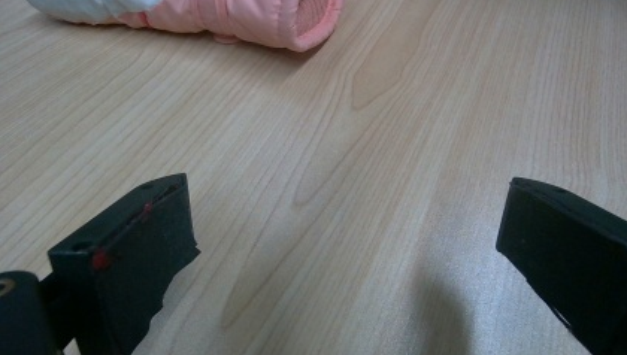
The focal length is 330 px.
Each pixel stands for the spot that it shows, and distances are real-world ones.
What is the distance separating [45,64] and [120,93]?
0.190 ft

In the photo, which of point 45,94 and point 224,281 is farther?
point 45,94

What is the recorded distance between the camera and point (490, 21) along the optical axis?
0.639 feet

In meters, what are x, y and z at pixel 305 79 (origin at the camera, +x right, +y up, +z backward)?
(-0.004, 0.052, -0.171)

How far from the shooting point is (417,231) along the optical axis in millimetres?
122

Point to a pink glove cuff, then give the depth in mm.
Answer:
(260, 17), 158 mm

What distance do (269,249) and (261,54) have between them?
116 mm

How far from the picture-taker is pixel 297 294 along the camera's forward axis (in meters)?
0.111

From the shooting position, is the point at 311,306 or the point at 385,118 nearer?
the point at 311,306

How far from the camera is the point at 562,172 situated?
0.442 feet

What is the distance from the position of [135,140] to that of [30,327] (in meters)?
0.117

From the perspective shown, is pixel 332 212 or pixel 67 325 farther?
pixel 332 212

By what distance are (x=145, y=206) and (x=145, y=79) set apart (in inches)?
5.28

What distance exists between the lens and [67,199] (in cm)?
13.5

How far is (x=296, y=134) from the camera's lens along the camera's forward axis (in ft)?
0.493

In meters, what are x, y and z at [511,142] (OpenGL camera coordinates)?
(0.089, 0.016, -0.144)

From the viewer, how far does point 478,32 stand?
0.622ft

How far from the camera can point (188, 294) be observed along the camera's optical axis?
112mm
